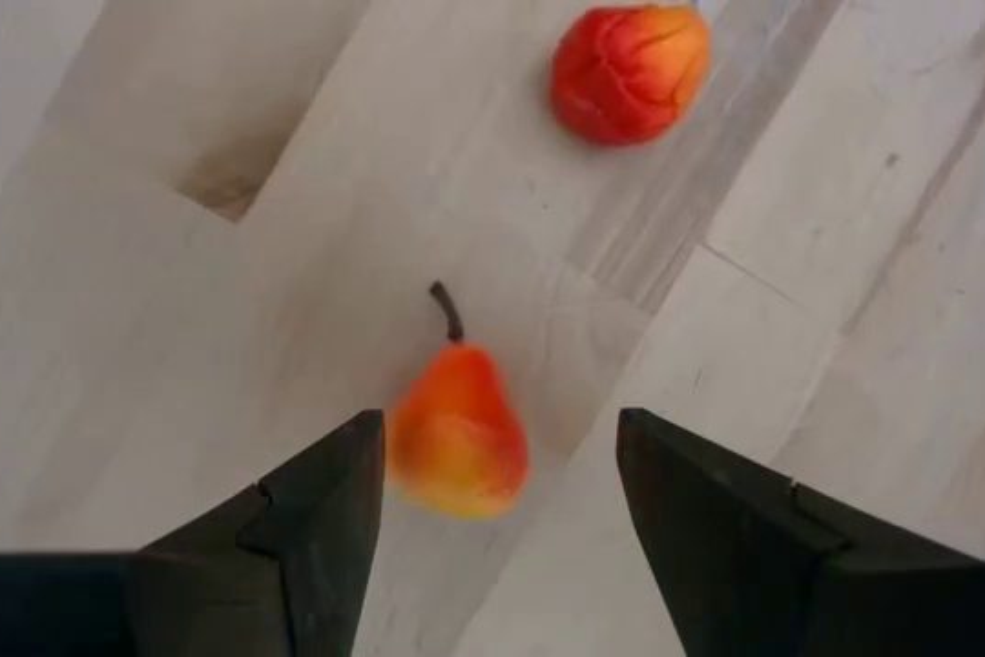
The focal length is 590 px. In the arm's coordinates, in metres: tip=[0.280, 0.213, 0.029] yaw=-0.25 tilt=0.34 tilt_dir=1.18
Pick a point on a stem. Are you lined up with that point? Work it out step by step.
Stem: pixel (451, 318)
Where the gripper would land: (491, 423)
Gap right in the picture ≈ -0.007 m
Gap up in the picture ≈ 0.021 m
Picture right, in the arm's axes = (cos(yaw), sin(yaw)) = (cos(-0.25), sin(-0.25)) = (0.969, -0.247)
Picture up, in the arm's axes = (-sin(yaw), cos(yaw)) = (0.247, 0.969)
Move = gap right * picture right + gap up * picture up = -0.007 * (0.969, -0.247) + 0.021 * (0.247, 0.969) = (-0.002, 0.022) m
Target = tip + move = (0.280, 0.213) + (-0.002, 0.022) = (0.278, 0.235) m
Length of the move = sqrt((-0.002)^2 + 0.022^2) = 0.022 m
Lined up (within 0.02 m)? 0.022 >= 0.02, so no
